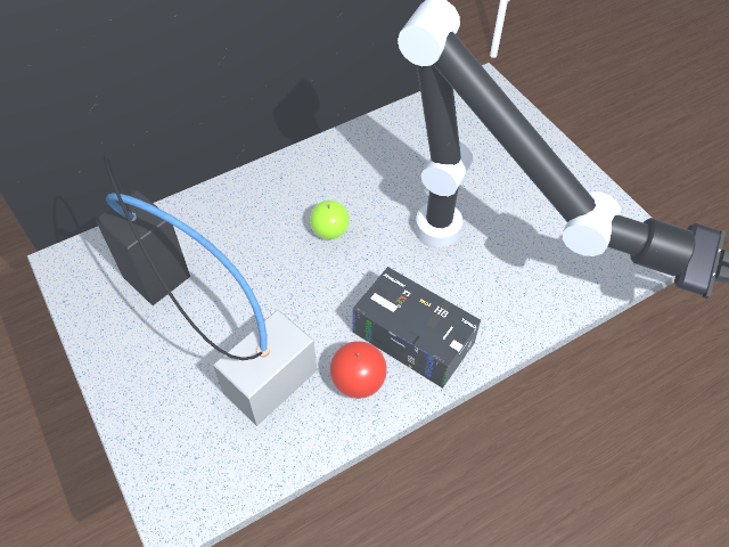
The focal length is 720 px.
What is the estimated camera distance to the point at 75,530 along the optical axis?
1855 millimetres

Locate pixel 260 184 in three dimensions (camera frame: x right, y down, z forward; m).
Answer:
(-0.190, -0.163, 1.306)

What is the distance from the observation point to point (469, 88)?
0.932m

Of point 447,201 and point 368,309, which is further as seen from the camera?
point 447,201

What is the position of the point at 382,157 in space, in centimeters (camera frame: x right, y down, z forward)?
(3.3, -21.6, 134.5)

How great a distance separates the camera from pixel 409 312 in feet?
3.512

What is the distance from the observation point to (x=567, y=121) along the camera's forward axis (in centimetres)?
271.3

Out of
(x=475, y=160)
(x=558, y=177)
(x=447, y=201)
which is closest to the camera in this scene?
(x=558, y=177)

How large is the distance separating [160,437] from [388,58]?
104.2 centimetres

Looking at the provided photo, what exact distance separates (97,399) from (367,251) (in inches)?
19.27

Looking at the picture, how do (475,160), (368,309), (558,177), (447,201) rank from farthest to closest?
(475,160) > (447,201) > (368,309) > (558,177)

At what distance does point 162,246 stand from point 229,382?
0.247 metres

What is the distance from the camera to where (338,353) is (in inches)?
40.85

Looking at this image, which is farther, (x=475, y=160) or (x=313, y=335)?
(x=475, y=160)

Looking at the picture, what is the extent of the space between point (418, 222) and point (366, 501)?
0.980 m

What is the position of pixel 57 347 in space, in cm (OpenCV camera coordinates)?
(-93.1, 22.3, 215.7)

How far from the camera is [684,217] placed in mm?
2458

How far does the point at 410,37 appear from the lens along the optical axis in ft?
3.009

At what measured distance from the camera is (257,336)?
101.5 cm

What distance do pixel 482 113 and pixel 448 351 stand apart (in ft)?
1.100

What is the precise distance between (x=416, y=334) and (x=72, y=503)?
4.294ft

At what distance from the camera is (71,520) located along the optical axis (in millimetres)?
1869

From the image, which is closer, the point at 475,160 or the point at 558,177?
the point at 558,177
